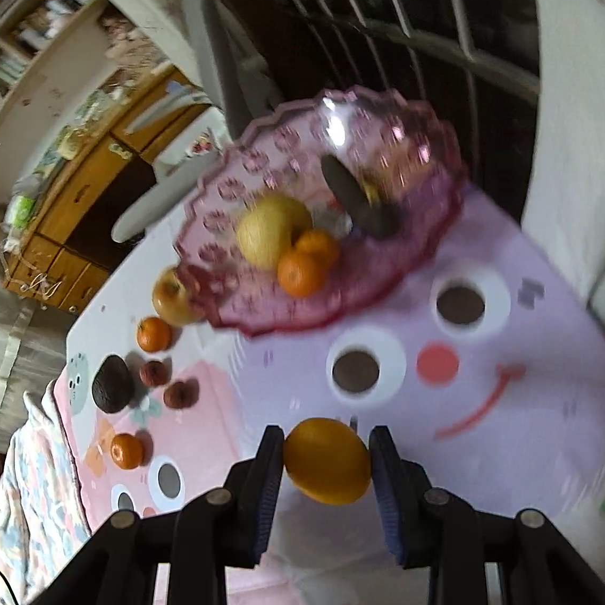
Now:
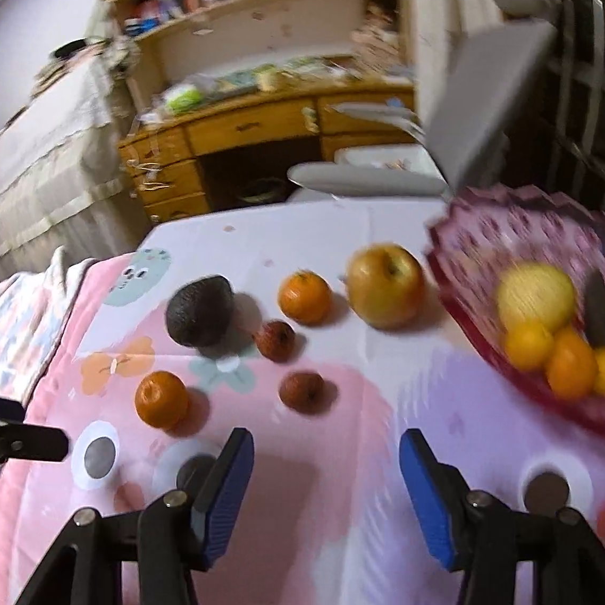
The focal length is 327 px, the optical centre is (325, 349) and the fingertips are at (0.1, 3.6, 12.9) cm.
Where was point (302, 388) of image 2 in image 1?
[175, 396]
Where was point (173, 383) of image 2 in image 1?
[123, 438]
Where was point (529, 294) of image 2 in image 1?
[250, 241]
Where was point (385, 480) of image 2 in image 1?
[244, 420]
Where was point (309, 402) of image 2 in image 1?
[184, 400]
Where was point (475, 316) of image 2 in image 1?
[239, 280]
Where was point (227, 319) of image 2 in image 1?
[130, 377]
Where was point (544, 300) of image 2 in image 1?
[258, 239]
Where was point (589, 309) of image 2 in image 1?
[335, 191]
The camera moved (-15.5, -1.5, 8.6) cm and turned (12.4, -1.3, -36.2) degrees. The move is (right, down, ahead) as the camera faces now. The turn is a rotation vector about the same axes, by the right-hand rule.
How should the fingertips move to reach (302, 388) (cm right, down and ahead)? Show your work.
Match in image 1: (175, 396)
Lens distortion: too large to triangulate
Depth ≈ 22.3 cm
Right of the camera = (x − centre x) × depth ÷ focal length = (302 − 325) × 22.3 ÷ 327 = -1.6 cm
Down from the camera = (y − centre y) × depth ÷ focal length = (388 − 349) × 22.3 ÷ 327 = 2.7 cm
Offset = (right, down, depth) − fingertips = (-1.6, 2.7, 22.3) − (0.1, 3.6, 12.9) = (-1.7, -0.9, 9.4) cm
Would closing now pinch that exact spot? no
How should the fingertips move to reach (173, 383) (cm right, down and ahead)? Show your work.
Match in image 1: (123, 438)
Lens distortion: too large to triangulate
Depth ≈ 23.2 cm
Right of the camera ≈ -11.8 cm
Down from the camera ≈ 2.7 cm
Offset = (right, down, depth) − fingertips = (-11.8, 2.7, 23.2) − (0.1, 3.6, 12.9) = (-11.9, -0.9, 10.3) cm
Would closing now pinch that exact spot? no
